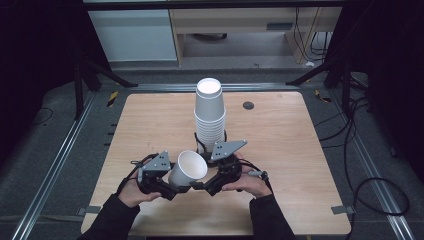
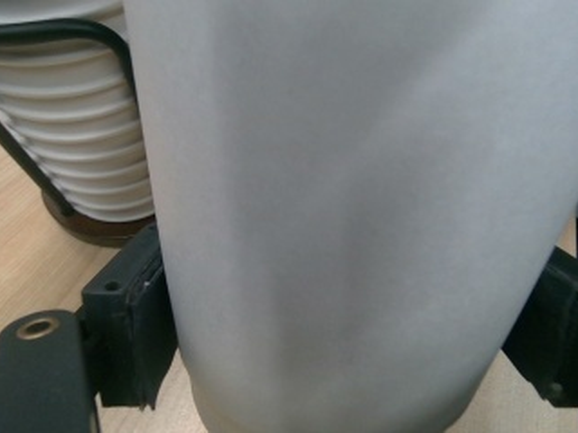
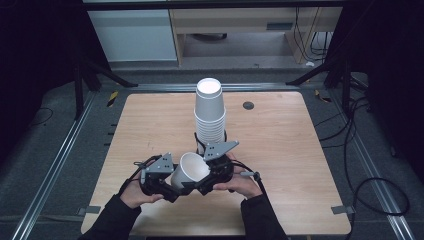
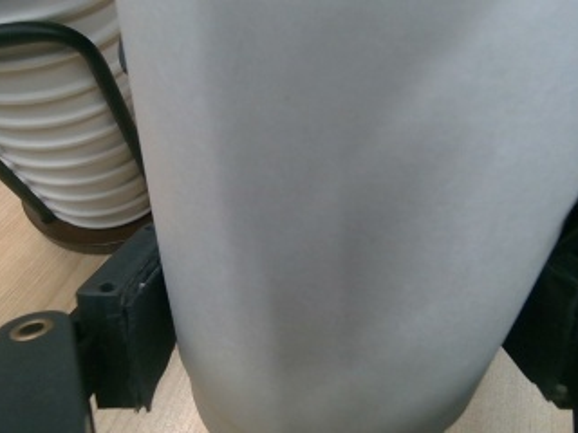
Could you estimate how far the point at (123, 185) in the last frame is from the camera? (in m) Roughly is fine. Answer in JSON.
{"result_m": 0.19}

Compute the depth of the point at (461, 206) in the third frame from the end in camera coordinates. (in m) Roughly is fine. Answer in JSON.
{"result_m": 0.05}

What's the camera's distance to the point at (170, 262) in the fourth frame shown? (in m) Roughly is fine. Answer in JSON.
{"result_m": 0.07}

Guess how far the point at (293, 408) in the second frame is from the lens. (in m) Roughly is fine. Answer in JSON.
{"result_m": 0.07}

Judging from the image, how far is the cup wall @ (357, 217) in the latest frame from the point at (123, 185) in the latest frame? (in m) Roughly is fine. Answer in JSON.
{"result_m": 0.17}

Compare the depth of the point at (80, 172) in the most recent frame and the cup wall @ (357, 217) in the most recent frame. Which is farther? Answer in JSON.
{"result": "point at (80, 172) in the most recent frame"}

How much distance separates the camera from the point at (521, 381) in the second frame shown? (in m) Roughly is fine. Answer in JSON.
{"result_m": 0.19}

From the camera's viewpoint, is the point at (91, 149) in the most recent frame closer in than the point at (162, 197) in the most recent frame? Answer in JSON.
{"result": false}

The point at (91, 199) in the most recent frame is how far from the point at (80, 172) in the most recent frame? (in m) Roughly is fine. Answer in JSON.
{"result_m": 0.02}

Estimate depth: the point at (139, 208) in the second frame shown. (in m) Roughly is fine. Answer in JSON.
{"result_m": 0.21}

